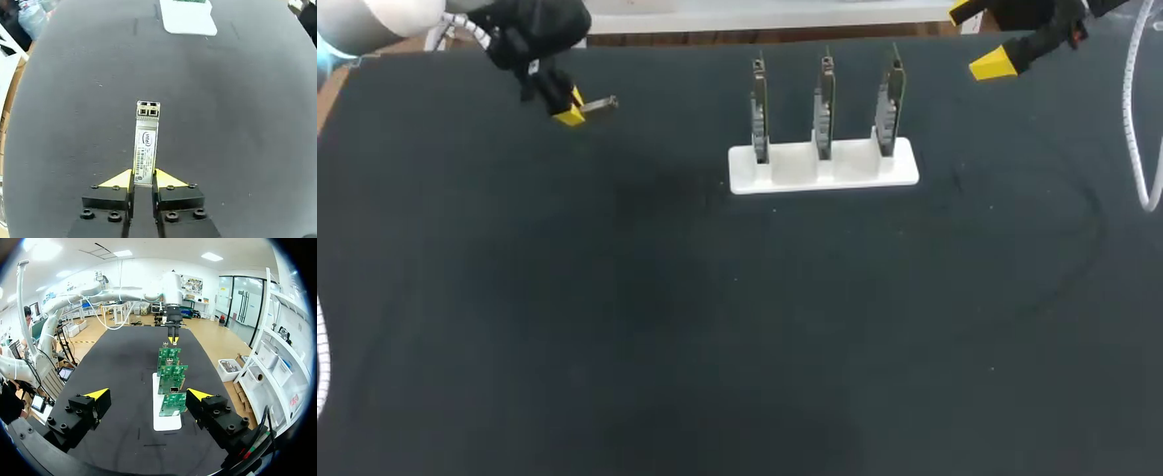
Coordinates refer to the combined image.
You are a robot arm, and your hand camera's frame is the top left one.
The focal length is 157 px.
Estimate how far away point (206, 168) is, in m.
0.141
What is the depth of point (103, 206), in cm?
7.0
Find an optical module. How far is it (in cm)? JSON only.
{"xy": [145, 142], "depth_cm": 9.7}
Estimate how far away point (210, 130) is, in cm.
15.4
